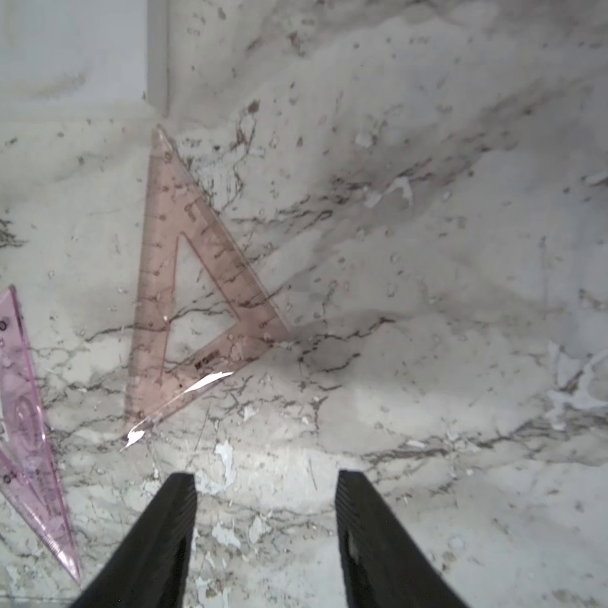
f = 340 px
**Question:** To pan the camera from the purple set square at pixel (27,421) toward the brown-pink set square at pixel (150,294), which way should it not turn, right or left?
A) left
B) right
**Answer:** A

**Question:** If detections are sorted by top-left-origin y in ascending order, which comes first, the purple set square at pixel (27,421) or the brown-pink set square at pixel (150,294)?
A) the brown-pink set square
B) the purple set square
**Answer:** A

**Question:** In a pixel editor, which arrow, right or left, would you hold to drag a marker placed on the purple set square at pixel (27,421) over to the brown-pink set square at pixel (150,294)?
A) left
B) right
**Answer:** B

